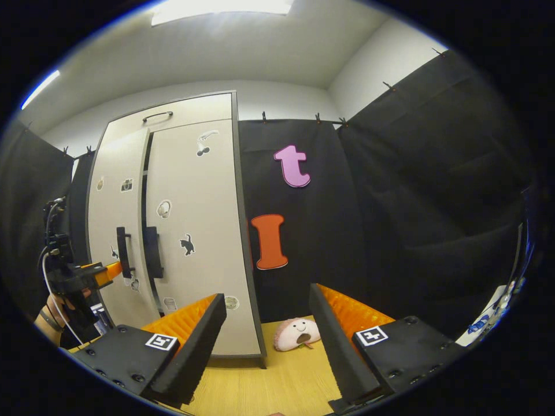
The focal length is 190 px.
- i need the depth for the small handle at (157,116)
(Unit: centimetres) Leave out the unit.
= 47.3
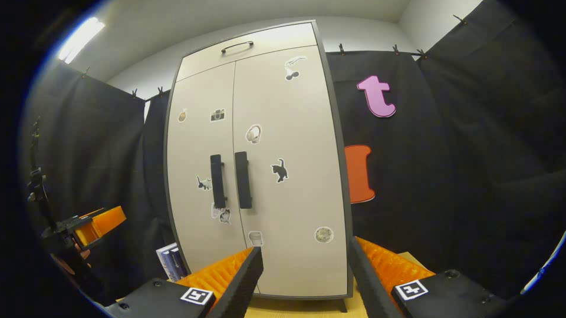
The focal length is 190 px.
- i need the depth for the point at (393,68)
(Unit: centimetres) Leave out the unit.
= 88.4
